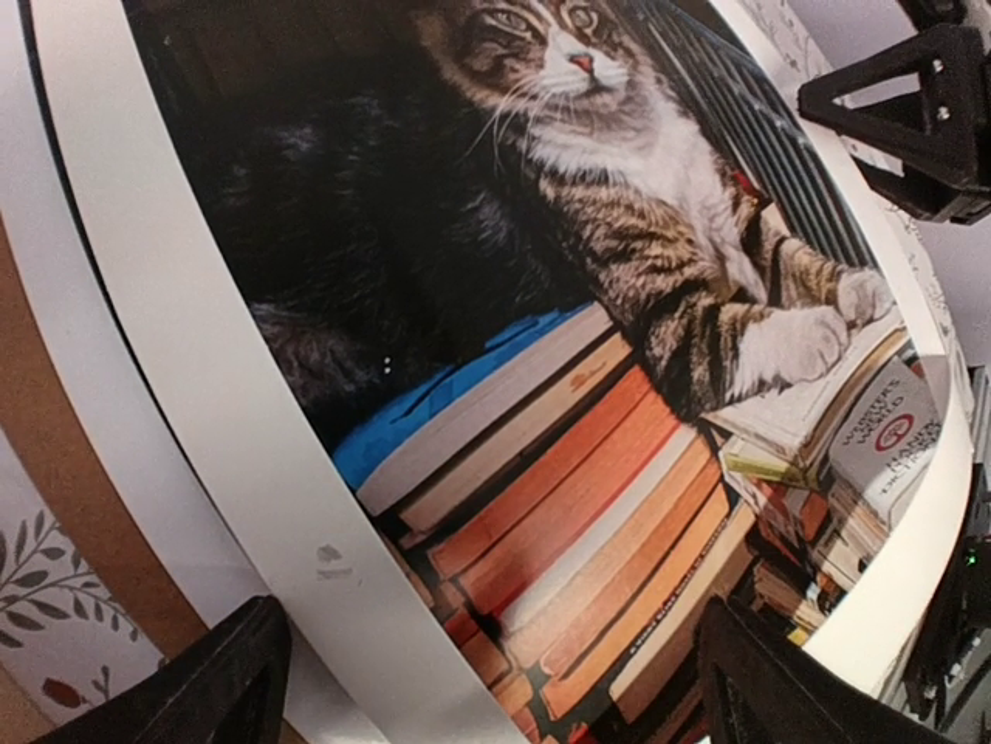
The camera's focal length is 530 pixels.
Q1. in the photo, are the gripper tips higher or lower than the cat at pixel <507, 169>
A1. Lower.

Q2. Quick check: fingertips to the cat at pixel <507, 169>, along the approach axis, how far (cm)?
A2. 8.3

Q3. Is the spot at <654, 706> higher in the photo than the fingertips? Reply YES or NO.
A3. NO.

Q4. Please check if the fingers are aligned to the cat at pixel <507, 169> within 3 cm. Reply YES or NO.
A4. NO.

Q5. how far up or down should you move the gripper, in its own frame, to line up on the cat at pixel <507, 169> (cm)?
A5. up 7.6

